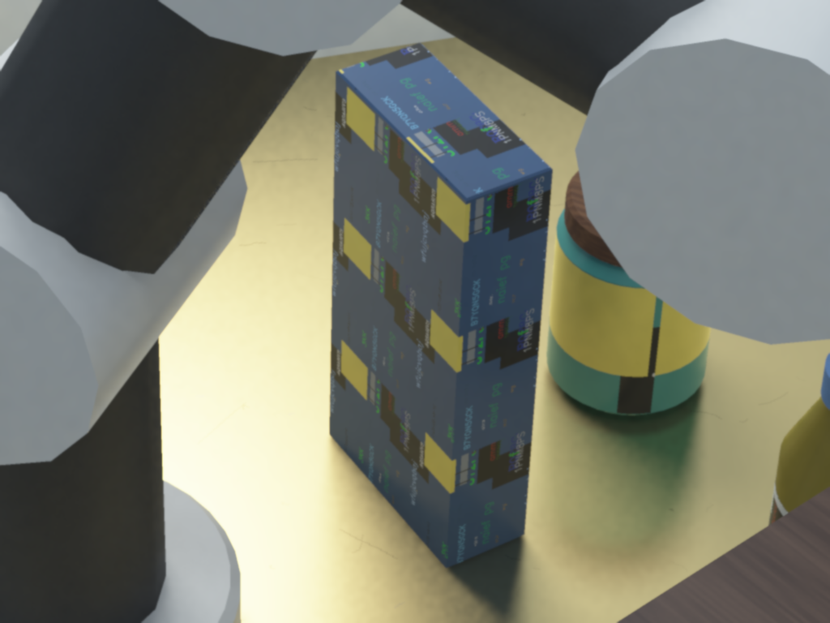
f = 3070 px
What's the straight distance from the box at pixel (435, 299) over to the point at (324, 226)? (in centimeters) A rough figure will do.
24 cm.
Compute the norm of the vector from the point at (417, 394) to the point at (218, 106). (in centimeters) A rough figure will do.
27 cm.
Which sits closer to the camera, the point at (324, 226) or the point at (218, 106), in this frame?
The point at (218, 106).
distance camera the box at pixel (435, 299)
(in centimeters) A rough figure will do.
114 cm.
How far off is the point at (2, 394) from whoever took this picture? (in centimeters) A rough figure will do.
101 cm.
What's the camera depth reading for the point at (451, 494)? (in centimeters) A rough figure will do.
119 cm.
Say the depth of the point at (624, 422). (in centimeters) A rough figure will do.
128 cm.
